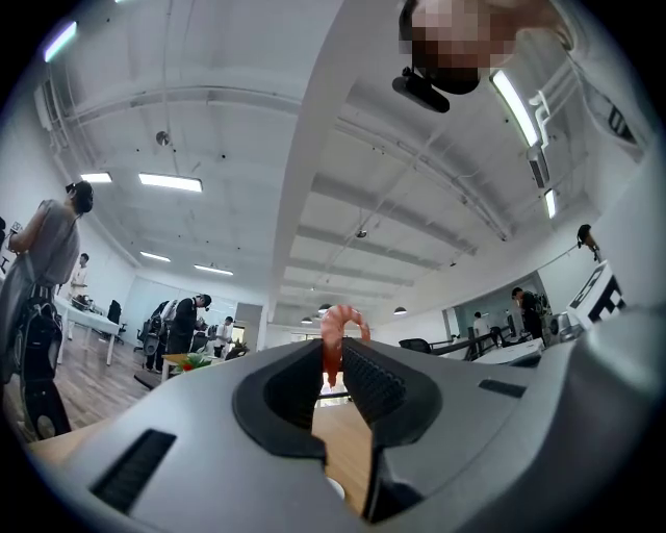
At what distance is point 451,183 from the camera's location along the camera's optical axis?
82.92 inches

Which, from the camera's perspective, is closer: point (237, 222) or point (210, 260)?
point (237, 222)

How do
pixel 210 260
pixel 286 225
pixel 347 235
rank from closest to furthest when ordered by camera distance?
pixel 286 225, pixel 347 235, pixel 210 260

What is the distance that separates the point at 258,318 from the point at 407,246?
5592 millimetres

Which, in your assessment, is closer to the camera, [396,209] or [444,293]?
[396,209]

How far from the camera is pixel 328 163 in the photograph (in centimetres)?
234.1

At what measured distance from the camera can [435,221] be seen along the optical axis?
11.132 feet

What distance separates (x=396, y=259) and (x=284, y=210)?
14.273 feet

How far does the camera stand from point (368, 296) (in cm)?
728.4

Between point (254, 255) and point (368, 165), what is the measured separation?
4.253 meters

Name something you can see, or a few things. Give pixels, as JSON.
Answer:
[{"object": "shrimp", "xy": [336, 334]}]

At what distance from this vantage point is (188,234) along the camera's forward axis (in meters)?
3.757

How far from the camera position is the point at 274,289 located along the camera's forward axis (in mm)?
3117

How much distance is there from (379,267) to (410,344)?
447.1 cm

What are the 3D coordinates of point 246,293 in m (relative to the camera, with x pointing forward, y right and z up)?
(5.245, -3.100, -1.054)

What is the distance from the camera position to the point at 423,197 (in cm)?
281.4

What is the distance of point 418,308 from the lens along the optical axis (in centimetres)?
610.9

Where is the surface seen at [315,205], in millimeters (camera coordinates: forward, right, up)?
(3199, -334, 1241)
